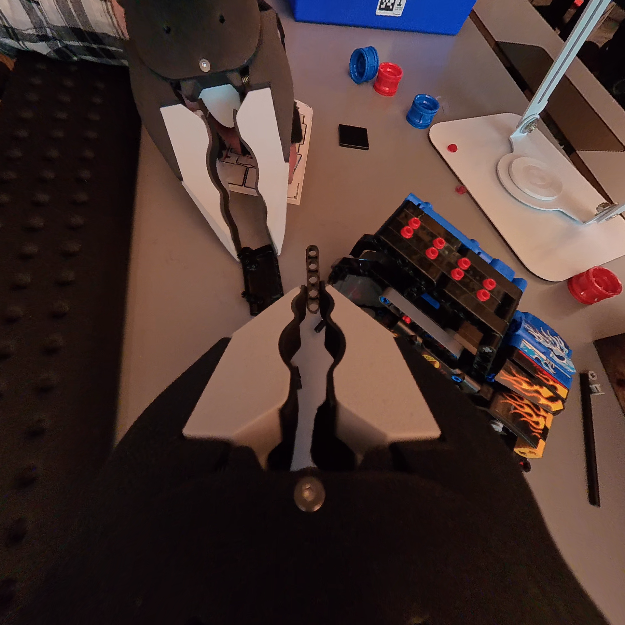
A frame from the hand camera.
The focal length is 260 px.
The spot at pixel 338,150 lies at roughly 27.9 centimetres from the camera.
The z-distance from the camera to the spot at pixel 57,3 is 20.3 centimetres.
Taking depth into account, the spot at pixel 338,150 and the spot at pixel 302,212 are 9.7 centimetres apart.
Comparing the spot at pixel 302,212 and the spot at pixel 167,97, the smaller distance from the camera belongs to the spot at pixel 167,97.
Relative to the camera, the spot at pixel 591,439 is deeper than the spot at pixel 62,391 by 5.0 centimetres.
